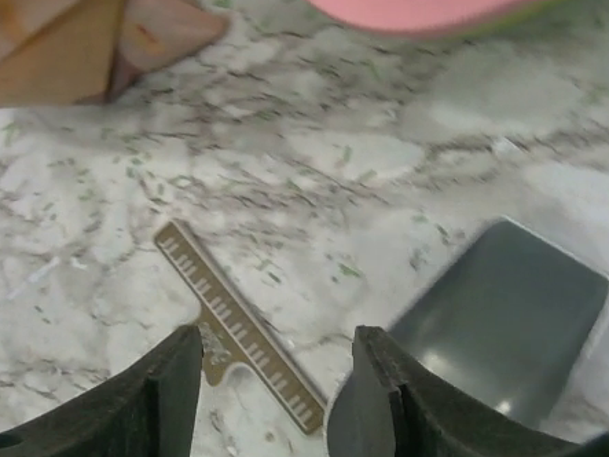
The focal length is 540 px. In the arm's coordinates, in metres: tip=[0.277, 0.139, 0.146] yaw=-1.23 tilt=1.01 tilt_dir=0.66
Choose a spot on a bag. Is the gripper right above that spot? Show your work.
Bag: at (26, 21)
Spot straight below the gripper: (404, 316)
Offset right in the picture ~ -0.154 m
Offset up in the picture ~ 0.143 m
Picture right, in the arm's axes = (cos(yaw), sin(yaw)) = (cos(-1.23), sin(-1.23)) = (0.334, -0.942)
Picture up, in the arm's axes = (-sin(yaw), cos(yaw)) = (0.942, 0.334)
Move = offset right * picture right + offset up * picture up = -0.154 * (0.334, -0.942) + 0.143 * (0.942, 0.334) = (0.083, 0.193) m
New position = tip + move = (0.277, 0.139) + (0.083, 0.193) = (0.360, 0.332) m
Length of the move = sqrt(0.083**2 + 0.193**2) = 0.210 m
Lined up (within 0.02 m)? 0.210 >= 0.02, so no
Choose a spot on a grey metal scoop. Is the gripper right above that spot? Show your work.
Grey metal scoop: at (502, 326)
Spot straight below the gripper: (404, 316)
Offset right in the picture ~ 0.048 m
Offset up in the picture ~ -0.002 m
Picture right, in the arm's axes = (cos(yaw), sin(yaw)) = (cos(-1.23), sin(-1.23)) = (0.334, -0.942)
Picture up, in the arm's axes = (-sin(yaw), cos(yaw)) = (0.942, 0.334)
Move = offset right * picture right + offset up * picture up = 0.048 * (0.334, -0.942) + (-0.002) * (0.942, 0.334) = (0.014, -0.046) m
New position = tip + move = (0.277, 0.139) + (0.014, -0.046) = (0.291, 0.093) m
Length of the move = sqrt(0.014**2 + (-0.046)**2) = 0.048 m
Lined up (within 0.02 m)? 0.048 >= 0.02, so no
